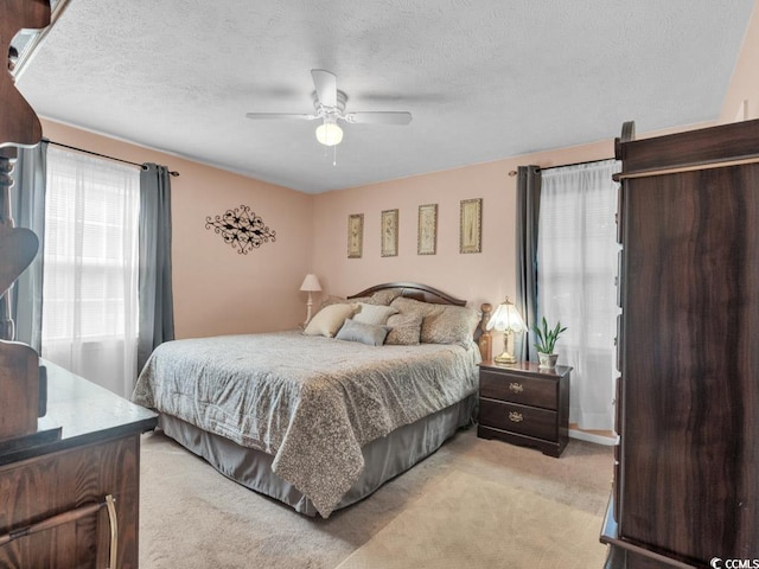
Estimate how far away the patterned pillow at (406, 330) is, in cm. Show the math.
Edges: (386, 325), (421, 325)
Actual size ≈ 32.2 cm
Size in pixels = 421 - 386 = 35 px
Focal length ≈ 390 px
Distance from the camera = focal length × actual size / size in pixels = 390 × 32.2 / 35 = 358.8 cm
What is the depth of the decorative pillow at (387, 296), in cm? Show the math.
Edges: (370, 297), (401, 294)
Actual size ≈ 34.7 cm
Size in pixels = √((401 - 370)² + (297 - 294)²) = 31 px
Distance from the camera = focal length × actual size / size in pixels = 390 × 34.7 / 31 = 436.5 cm
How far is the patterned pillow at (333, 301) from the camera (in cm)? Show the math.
Edges: (319, 305), (346, 299)
Actual size ≈ 32.9 cm
Size in pixels = √((346 - 319)² + (305 - 299)²) = 28 px
Distance from the camera = focal length × actual size / size in pixels = 390 × 32.9 / 28 = 458.2 cm
